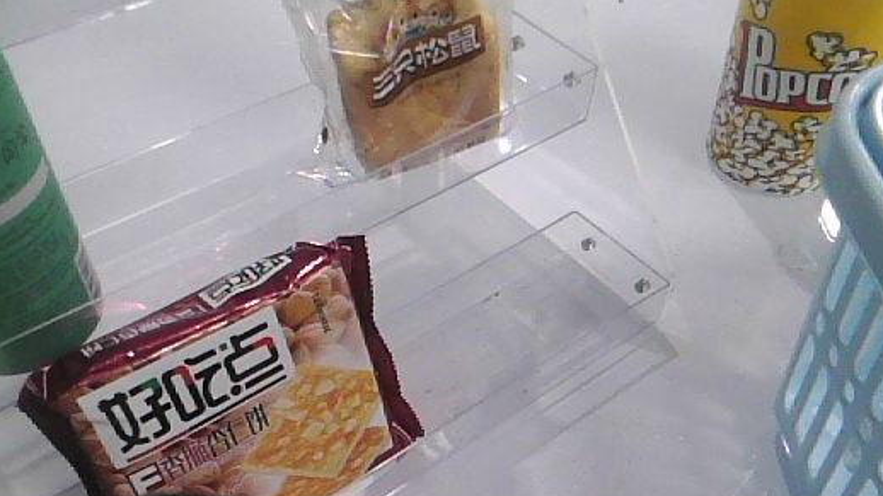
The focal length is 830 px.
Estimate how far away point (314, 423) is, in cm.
36.8
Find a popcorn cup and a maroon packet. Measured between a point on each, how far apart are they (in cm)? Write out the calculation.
Popcorn cup: pixel (800, 48), depth ≈ 48.3 cm
Maroon packet: pixel (251, 392), depth ≈ 34.0 cm
Offset across the image ≈ 34.4 cm
Depth offset = 48.3 − 34.0 = 14.3 cm
Straight-line distance = √(offset across the image² + depth offset²) = √(34.4² + 14.3²) = 37.3 cm
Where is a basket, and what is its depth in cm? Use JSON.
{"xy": [880, 396], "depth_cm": 32.4}
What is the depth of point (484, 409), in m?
0.455
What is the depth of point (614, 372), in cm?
47.2
